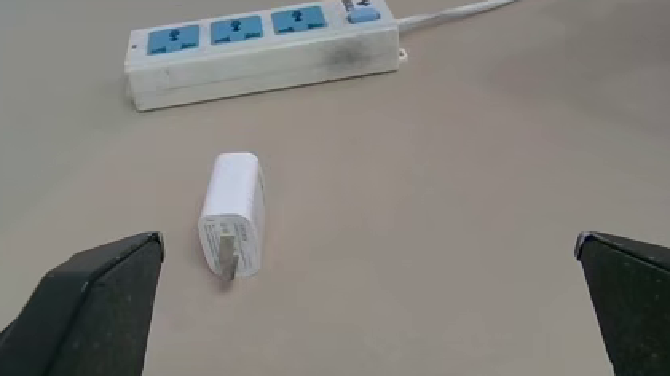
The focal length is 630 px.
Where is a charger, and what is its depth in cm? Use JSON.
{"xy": [235, 215], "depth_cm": 27.0}
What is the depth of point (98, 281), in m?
0.078
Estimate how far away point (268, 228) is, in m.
0.308
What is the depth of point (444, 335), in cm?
25.2
